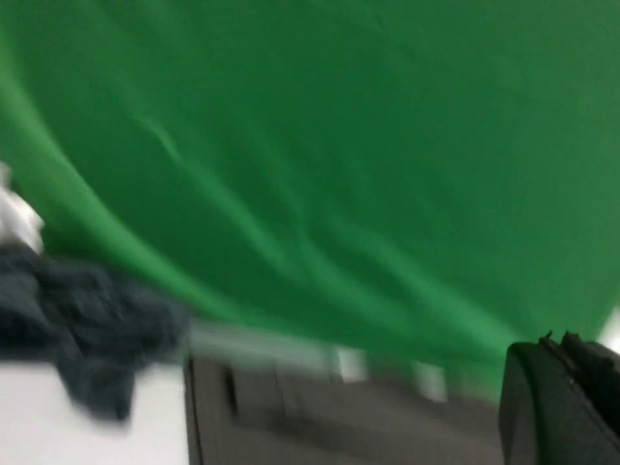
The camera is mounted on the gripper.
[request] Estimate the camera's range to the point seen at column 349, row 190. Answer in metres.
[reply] about 0.675 metres
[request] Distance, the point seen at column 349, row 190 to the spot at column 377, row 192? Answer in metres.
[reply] about 0.035 metres
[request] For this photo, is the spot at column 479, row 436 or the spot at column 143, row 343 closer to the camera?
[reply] the spot at column 143, row 343
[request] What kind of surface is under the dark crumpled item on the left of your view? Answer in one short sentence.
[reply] It appears to be on a plain white surface.
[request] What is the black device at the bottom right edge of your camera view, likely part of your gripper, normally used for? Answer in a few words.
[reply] Gripping and holding objects
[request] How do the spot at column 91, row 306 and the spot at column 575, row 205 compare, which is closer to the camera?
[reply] the spot at column 91, row 306
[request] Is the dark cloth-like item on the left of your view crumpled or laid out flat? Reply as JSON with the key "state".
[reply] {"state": "crumpled"}
